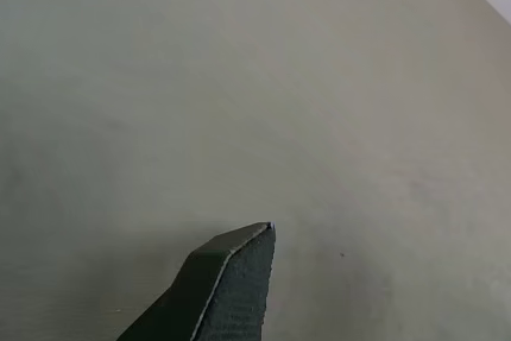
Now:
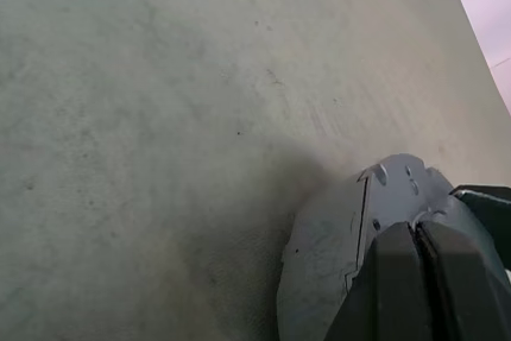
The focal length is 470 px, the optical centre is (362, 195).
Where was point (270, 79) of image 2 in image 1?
out of view
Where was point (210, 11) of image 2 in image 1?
[502, 284]
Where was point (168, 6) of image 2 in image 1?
[485, 289]
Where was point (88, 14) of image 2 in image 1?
[461, 311]
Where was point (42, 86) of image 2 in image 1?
out of view
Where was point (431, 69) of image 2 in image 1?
out of view
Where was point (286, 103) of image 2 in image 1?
out of view
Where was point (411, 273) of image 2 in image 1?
on the gripper
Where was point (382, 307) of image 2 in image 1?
on the gripper
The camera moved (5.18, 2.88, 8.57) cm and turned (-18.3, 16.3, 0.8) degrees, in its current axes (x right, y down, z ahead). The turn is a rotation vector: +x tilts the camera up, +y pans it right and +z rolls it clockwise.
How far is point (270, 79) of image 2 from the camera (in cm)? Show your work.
Same point in image 1: out of view, so can't triangulate
Estimated depth ≈ 16.8 cm
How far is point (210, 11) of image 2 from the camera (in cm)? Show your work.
Same point in image 1: (502, 284)
Lens distortion: small
With the camera's turn undone = (502, 284) rotated by (18.3, -16.3, -0.8) degrees = (363, 130)
Parallax in x = 363 - 210 = 153 px
Pixels from centre = 363 - 362 = 1 px
Depth = (focal length * move right - pixels from centre * move ahead) / parallax = (470 * 5.18 - 1 * 8.57) / 153 = (2434.6 - 8.57) / 153 = 2426.03 / 153 = 15.9 cm
